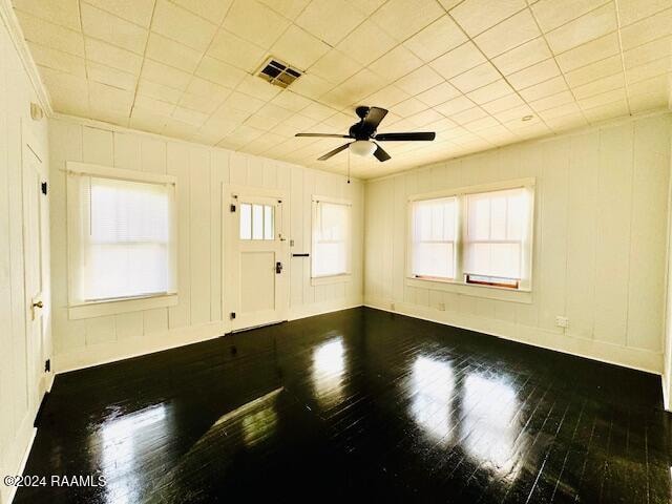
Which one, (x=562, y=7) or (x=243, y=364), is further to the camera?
(x=243, y=364)

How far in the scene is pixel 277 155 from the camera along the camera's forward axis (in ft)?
15.1

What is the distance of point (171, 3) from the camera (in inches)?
66.9

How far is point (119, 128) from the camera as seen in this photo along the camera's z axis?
3.44m

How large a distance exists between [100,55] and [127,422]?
107 inches

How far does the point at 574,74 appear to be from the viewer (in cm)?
239

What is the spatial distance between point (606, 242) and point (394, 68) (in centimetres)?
317

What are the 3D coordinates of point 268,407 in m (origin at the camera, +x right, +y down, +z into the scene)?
(-0.56, 1.29, 2.46)

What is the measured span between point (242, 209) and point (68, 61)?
8.17 feet

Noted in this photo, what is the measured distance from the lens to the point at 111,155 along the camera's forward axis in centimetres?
340

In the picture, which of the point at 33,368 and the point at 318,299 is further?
the point at 318,299

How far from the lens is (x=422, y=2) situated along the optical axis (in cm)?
170

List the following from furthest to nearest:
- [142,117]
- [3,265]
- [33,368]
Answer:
[142,117]
[33,368]
[3,265]

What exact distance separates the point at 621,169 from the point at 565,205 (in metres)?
0.61

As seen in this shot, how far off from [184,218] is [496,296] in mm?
4507

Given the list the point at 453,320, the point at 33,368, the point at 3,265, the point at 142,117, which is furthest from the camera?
the point at 453,320

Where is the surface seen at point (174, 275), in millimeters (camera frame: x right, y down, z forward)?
(-2095, 307, 3859)

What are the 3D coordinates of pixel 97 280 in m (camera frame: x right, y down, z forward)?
(-2.67, 0.32, 3.31)

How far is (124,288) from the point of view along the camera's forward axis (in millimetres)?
3486

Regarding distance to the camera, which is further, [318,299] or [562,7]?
[318,299]

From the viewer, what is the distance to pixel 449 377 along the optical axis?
9.91ft

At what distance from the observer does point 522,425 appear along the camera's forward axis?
224 cm

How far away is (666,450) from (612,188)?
2.66 metres
